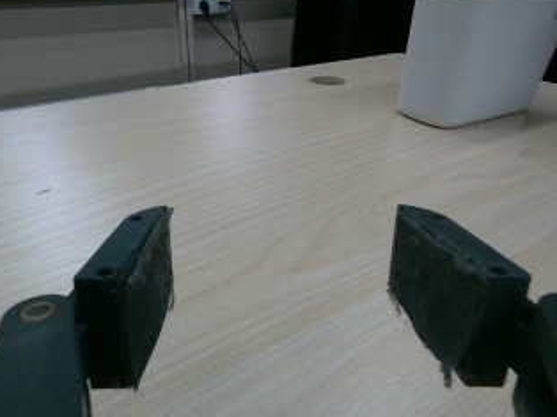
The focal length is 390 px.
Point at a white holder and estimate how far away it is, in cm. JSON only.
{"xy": [485, 52], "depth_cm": 32.0}
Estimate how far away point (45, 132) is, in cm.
34.1
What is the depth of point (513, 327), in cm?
6.7
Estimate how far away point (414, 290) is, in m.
0.09
